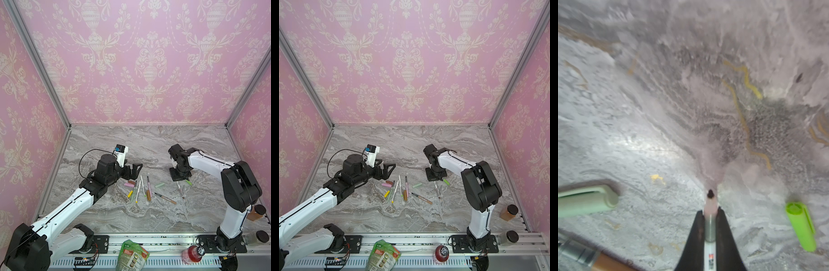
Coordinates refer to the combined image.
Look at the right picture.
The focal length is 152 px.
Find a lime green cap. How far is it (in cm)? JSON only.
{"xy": [800, 225], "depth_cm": 10.7}
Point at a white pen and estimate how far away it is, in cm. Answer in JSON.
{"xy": [711, 203], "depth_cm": 8.4}
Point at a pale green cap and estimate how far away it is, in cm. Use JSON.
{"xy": [578, 202], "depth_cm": 10.7}
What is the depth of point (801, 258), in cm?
13.4
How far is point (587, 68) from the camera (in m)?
0.083
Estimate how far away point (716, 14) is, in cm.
7.2
